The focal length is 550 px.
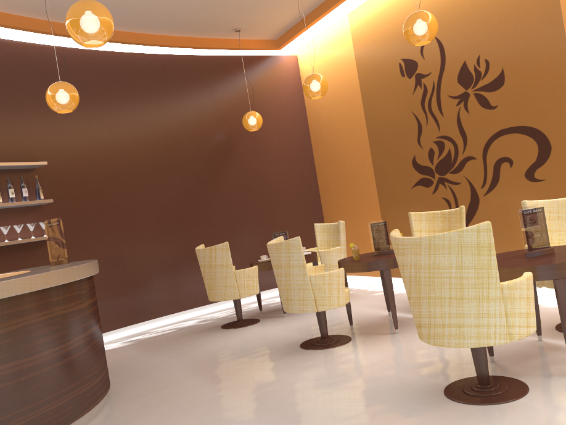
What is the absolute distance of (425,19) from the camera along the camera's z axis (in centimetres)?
465

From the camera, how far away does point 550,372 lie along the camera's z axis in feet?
11.2

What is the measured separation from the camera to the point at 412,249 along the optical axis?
3097 millimetres

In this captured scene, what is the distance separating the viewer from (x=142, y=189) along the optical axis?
7504 millimetres

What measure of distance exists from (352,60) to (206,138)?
2.41 metres

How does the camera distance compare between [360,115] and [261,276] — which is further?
[261,276]

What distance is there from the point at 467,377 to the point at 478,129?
10.9 ft

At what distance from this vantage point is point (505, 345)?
162 inches

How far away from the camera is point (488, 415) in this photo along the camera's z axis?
2930 millimetres

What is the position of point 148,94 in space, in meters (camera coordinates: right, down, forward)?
(-1.90, -1.67, 7.71)

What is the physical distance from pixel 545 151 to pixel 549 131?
0.19 metres

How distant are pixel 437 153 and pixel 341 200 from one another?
221cm

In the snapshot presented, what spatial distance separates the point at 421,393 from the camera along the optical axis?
11.2ft

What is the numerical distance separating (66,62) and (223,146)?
249 cm

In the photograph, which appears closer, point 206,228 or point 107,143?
point 107,143

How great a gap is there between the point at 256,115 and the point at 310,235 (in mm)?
2230

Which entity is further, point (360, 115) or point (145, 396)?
point (360, 115)

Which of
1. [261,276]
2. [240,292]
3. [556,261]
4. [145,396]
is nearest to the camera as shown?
[556,261]

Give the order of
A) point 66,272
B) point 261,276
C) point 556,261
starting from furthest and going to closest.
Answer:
point 261,276 → point 66,272 → point 556,261

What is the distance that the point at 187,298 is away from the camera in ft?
25.5

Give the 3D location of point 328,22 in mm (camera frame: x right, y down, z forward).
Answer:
(671, -2772, 7983)

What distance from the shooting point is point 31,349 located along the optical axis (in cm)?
337

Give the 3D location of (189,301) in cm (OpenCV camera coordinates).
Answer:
(-133, 127, 778)
